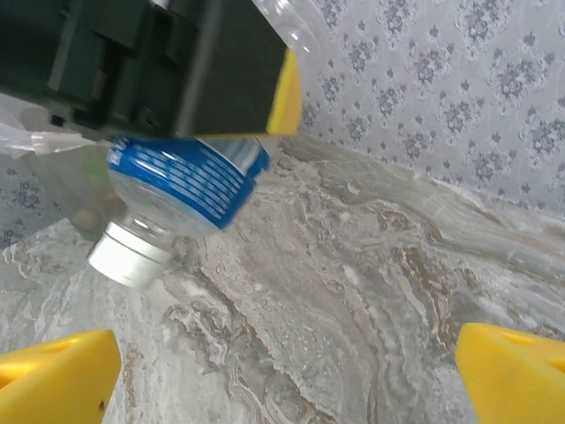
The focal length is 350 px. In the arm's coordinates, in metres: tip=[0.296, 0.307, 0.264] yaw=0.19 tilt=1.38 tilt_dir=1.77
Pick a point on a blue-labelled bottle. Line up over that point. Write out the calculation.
Blue-labelled bottle: at (181, 187)
Going straight down, the gripper lands: below the image
Offset right in the image ≈ -0.041 m
Offset up in the image ≈ 0.066 m
Image right, in the arm's axes = (cos(yaw), sin(yaw)) = (cos(0.19), sin(0.19)) = (0.982, 0.189)
Image up, in the arm's axes = (-sin(yaw), cos(yaw)) = (-0.189, 0.982)
Move = offset right × image right + offset up × image up = -0.041 × (0.982, 0.189) + 0.066 × (-0.189, 0.982) = (-0.053, 0.057) m
Target = tip + move = (0.296, 0.307) + (-0.053, 0.057) = (0.243, 0.364) m
Length of the move = √((-0.053)² + 0.057²) = 0.078 m
Lined up to begin with (within 0.02 m)? 0.078 ≥ 0.02, so no
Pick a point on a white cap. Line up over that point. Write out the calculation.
White cap: at (122, 256)
Going straight down, the gripper lands: below the image
Offset right in the image ≈ -0.073 m
Offset up in the image ≈ 0.056 m
Image right, in the arm's axes = (cos(yaw), sin(yaw)) = (cos(0.19), sin(0.19)) = (0.982, 0.189)
Image up, in the arm's axes = (-sin(yaw), cos(yaw)) = (-0.189, 0.982)
Move = offset right × image right + offset up × image up = -0.073 × (0.982, 0.189) + 0.056 × (-0.189, 0.982) = (-0.082, 0.041) m
Target = tip + move = (0.296, 0.307) + (-0.082, 0.041) = (0.214, 0.348) m
Length of the move = √((-0.082)² + 0.041²) = 0.092 m
Lined up to begin with (within 0.02 m)? 0.092 ≥ 0.02, so no
